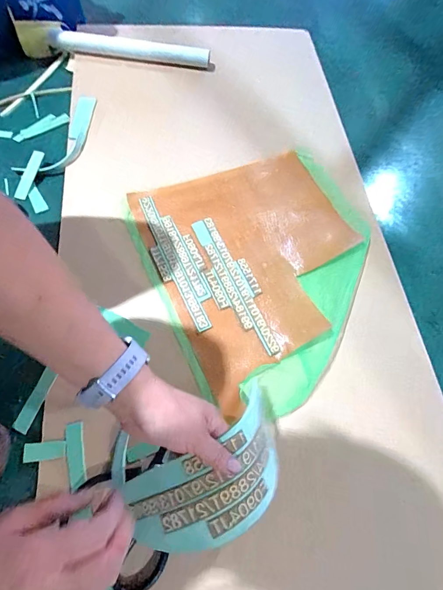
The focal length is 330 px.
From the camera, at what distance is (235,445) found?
0.32 metres

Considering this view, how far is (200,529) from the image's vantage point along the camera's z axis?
12.08 inches

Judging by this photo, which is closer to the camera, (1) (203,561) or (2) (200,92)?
(1) (203,561)

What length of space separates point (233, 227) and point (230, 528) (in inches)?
16.38

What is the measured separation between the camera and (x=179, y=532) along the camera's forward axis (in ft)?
1.02

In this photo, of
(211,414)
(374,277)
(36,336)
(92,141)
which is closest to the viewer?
(36,336)

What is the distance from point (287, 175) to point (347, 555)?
56.9cm

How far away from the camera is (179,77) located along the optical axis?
0.72 metres

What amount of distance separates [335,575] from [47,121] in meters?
0.84

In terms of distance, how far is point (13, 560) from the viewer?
0.21 metres

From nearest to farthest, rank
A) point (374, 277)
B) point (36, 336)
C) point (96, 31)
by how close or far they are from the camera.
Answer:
point (36, 336) → point (374, 277) → point (96, 31)

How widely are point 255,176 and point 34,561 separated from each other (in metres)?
0.57

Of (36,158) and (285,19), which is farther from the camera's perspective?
(285,19)

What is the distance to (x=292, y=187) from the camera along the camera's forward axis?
1.935 feet

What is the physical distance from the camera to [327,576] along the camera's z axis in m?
0.39

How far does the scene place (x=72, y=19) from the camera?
709mm

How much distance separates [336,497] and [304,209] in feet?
1.42

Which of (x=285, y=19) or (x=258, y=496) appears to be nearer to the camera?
(x=258, y=496)

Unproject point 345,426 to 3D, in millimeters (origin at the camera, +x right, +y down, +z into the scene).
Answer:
(169, 179, 451)

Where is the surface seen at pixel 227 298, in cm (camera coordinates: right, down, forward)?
(0.9, 0.6, 50.4)

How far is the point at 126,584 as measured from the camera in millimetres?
360

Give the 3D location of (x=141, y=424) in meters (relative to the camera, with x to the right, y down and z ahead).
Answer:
(-0.068, 0.110, 0.282)

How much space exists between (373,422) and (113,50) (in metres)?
0.86
